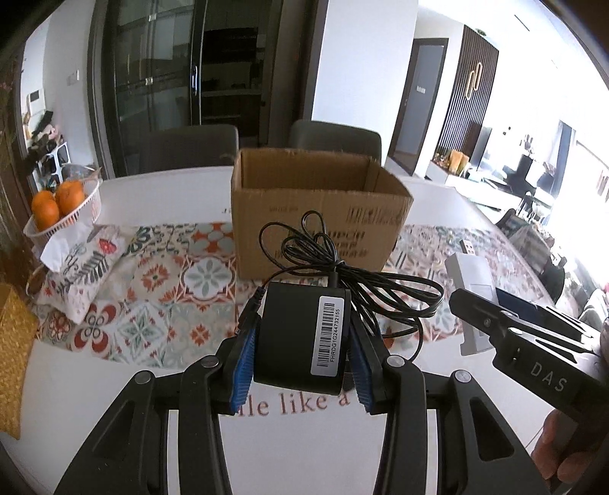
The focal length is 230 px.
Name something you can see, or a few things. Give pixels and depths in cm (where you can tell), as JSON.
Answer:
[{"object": "white table", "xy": [289, 449], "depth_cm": 18.8}, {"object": "patterned tissue pouch", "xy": [88, 267]}, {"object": "black power adapter", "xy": [301, 335], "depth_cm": 10.0}]

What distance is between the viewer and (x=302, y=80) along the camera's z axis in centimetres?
116.9

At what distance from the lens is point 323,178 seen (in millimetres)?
387

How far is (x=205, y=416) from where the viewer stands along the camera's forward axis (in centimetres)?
5.2

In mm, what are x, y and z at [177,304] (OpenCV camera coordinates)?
(-180, 66, 301)

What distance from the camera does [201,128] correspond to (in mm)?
628

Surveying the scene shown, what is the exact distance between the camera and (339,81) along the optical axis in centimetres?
112.8

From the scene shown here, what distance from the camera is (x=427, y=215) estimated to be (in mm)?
576

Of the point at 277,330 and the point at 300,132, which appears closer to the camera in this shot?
the point at 277,330

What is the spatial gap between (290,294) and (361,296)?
0.149ft

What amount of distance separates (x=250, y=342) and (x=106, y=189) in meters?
0.774

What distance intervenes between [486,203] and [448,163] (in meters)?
0.950

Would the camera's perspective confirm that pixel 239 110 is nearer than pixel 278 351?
No

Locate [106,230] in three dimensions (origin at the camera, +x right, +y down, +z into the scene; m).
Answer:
(-0.350, -0.050, 0.308)

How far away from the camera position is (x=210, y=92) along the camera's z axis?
239.7 cm

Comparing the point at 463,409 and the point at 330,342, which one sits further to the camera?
the point at 330,342

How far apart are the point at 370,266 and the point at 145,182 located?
2.133 ft

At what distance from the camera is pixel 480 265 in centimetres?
14.7
